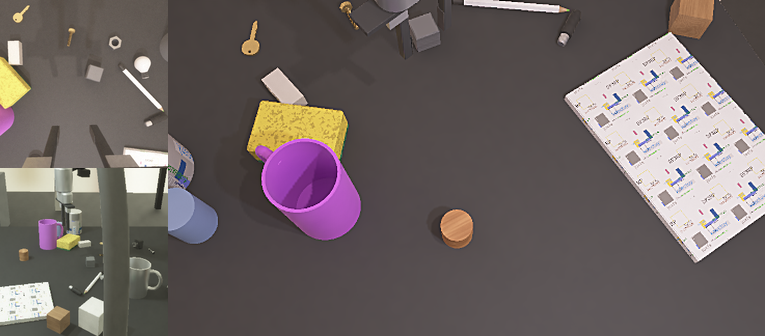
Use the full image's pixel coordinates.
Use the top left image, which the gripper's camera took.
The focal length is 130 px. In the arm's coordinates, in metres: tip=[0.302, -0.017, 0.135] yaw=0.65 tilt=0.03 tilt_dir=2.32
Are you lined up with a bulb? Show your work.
Bulb: pixel (142, 65)
Going straight down, the gripper lands at: (71, 106)
Offset right in the picture ≈ 0.149 m
Offset up in the picture ≈ 0.089 m
Picture right, in the arm's axes = (cos(yaw), sin(yaw)) = (cos(0.65), sin(0.65)) = (0.796, 0.605)
Picture up, in the arm's axes = (-sin(yaw), cos(yaw)) = (-0.605, 0.796)
Move = offset right * picture right + offset up * picture up = 0.149 * (0.796, 0.605) + 0.089 * (-0.605, 0.796) = (0.065, 0.161) m
Target = tip + move = (0.302, -0.017) + (0.065, 0.161) = (0.367, 0.144) m
Distance to move = sqrt(0.065^2 + 0.161^2) = 0.174 m
Lined up (within 0.02 m)? 0.174 >= 0.02, so no
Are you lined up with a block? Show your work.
Block: pixel (15, 53)
Going straight down, the gripper lands at: (71, 106)
Offset right in the picture ≈ -0.121 m
Offset up in the picture ≈ 0.121 m
Picture right, in the arm's axes = (cos(yaw), sin(yaw)) = (cos(0.65), sin(0.65)) = (0.796, 0.605)
Picture up, in the arm's axes = (-sin(yaw), cos(yaw)) = (-0.605, 0.796)
Move = offset right * picture right + offset up * picture up = -0.121 * (0.796, 0.605) + 0.121 * (-0.605, 0.796) = (-0.170, 0.023) m
Target = tip + move = (0.302, -0.017) + (-0.170, 0.023) = (0.132, 0.006) m
Distance to move = sqrt((-0.170)^2 + 0.023^2) = 0.172 m
Lined up (within 0.02 m)? 0.172 >= 0.02, so no
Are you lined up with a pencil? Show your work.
Pencil: pixel (140, 87)
Going straight down, the gripper lands at: (71, 106)
Offset right in the picture ≈ 0.155 m
Offset up in the picture ≈ 0.042 m
Picture right, in the arm's axes = (cos(yaw), sin(yaw)) = (cos(0.65), sin(0.65)) = (0.796, 0.605)
Picture up, in the arm's axes = (-sin(yaw), cos(yaw)) = (-0.605, 0.796)
Move = offset right * picture right + offset up * picture up = 0.155 * (0.796, 0.605) + 0.042 * (-0.605, 0.796) = (0.098, 0.127) m
Target = tip + move = (0.302, -0.017) + (0.098, 0.127) = (0.400, 0.110) m
Distance to move = sqrt(0.098^2 + 0.127^2) = 0.160 m
Lined up (within 0.02 m)? 0.160 >= 0.02, so no
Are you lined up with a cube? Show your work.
Cube: pixel (94, 73)
Going straight down, the gripper lands at: (71, 106)
Offset right in the picture ≈ 0.047 m
Offset up in the picture ≈ 0.075 m
Picture right, in the arm's axes = (cos(yaw), sin(yaw)) = (cos(0.65), sin(0.65)) = (0.796, 0.605)
Picture up, in the arm's axes = (-sin(yaw), cos(yaw)) = (-0.605, 0.796)
Move = offset right * picture right + offset up * picture up = 0.047 * (0.796, 0.605) + 0.075 * (-0.605, 0.796) = (-0.008, 0.088) m
Target = tip + move = (0.302, -0.017) + (-0.008, 0.088) = (0.294, 0.071) m
Distance to move = sqrt((-0.008)^2 + 0.088^2) = 0.088 m
Lined up (within 0.02 m)? 0.088 >= 0.02, so no
